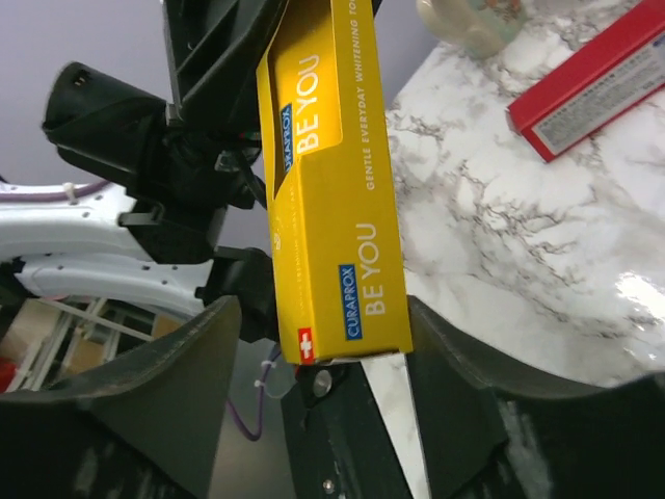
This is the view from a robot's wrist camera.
**Question:** Which way is the red carton at 617,70 from the fingertips, left or right, and how far (centimeters)? Round it. Answer in JSON. Positive means right.
**Answer:** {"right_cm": 21}

**Question:** How far does the arm still need to advance before the fingertips are even with the red carton at 617,70 (centimeters)? Round it. Answer in JSON.
**Answer:** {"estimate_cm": 21}

**Question:** the long yellow cardboard toothpaste carton at 340,288 less than 2 centimeters from the end effector fingertips
Answer in JSON.
**Answer:** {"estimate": false}

